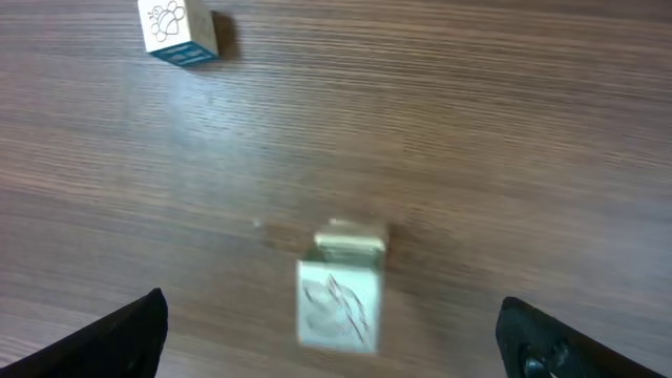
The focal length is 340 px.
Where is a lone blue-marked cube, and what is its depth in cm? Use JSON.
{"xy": [180, 30], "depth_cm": 18.9}
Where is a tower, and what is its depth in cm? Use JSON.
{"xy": [336, 299], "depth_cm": 12.1}
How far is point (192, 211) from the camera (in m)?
0.231
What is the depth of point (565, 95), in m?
0.185
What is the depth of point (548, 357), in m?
0.073
